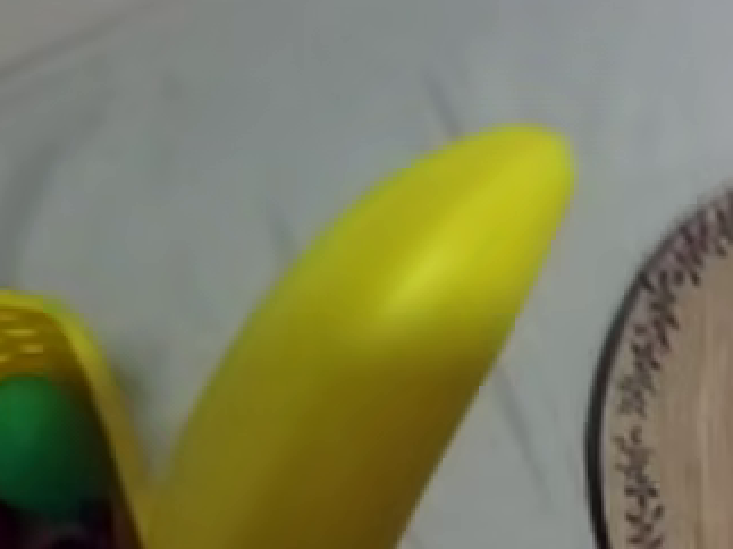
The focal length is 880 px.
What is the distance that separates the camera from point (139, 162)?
0.481m

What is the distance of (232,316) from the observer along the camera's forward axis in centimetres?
46.0

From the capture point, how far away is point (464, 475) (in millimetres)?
439

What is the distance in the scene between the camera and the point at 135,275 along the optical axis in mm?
469

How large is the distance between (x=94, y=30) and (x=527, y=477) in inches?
13.99

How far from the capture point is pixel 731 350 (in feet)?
1.427

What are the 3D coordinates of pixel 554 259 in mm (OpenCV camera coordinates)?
(99, -8, 457)

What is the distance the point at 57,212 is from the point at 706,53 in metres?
0.387

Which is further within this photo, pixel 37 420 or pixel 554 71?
pixel 554 71

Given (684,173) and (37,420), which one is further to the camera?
(684,173)

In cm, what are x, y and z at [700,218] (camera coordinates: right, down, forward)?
(18.0, -3.1, 44.9)

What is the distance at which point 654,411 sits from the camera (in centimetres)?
42.8

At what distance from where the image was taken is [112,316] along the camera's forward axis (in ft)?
1.526

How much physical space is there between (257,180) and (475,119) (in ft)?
0.406

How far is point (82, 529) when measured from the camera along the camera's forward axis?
40.8cm

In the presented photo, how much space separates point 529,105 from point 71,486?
311mm

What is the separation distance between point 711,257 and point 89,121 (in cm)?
35.6

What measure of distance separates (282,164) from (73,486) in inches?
8.01

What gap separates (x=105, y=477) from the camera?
0.404 metres

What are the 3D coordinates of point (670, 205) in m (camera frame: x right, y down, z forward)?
(0.167, -0.038, 0.458)
